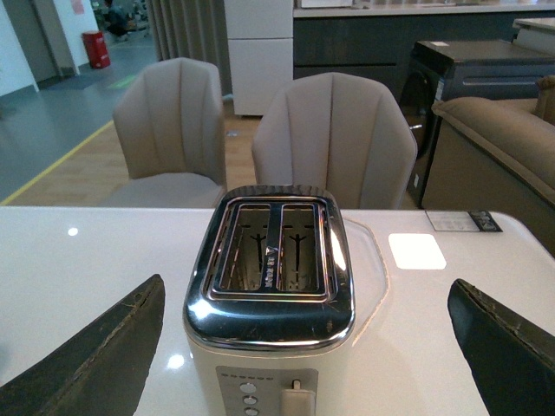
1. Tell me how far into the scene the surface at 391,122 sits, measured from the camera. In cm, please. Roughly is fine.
104 centimetres
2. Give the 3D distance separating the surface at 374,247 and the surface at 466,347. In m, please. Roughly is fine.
0.58 metres
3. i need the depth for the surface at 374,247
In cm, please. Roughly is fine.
66 centimetres
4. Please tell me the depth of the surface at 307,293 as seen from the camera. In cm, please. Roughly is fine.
31 centimetres
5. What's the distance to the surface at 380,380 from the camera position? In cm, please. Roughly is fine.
44 centimetres
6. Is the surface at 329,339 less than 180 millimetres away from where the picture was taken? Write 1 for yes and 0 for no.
0
